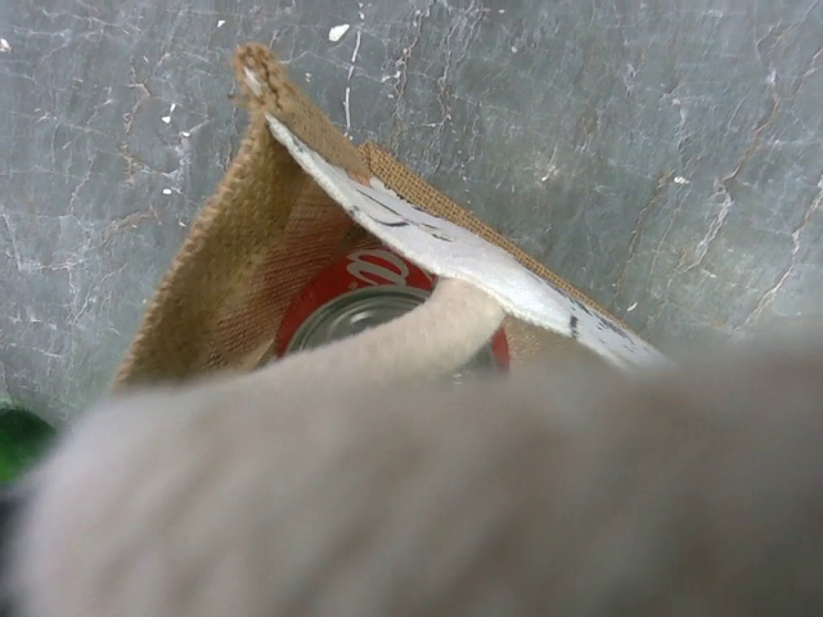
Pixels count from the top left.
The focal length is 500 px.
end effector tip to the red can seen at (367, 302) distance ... 4.0 centimeters
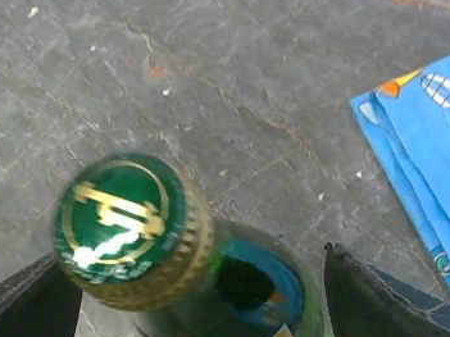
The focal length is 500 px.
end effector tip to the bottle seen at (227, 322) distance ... 2.7 centimeters
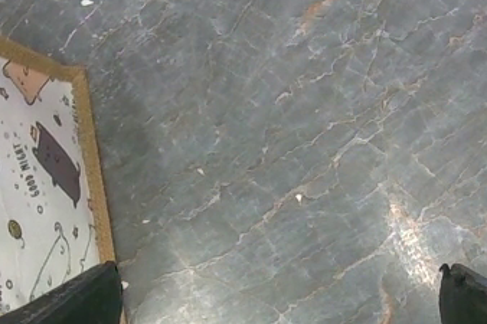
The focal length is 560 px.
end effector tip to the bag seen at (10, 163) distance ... 24.3 centimeters
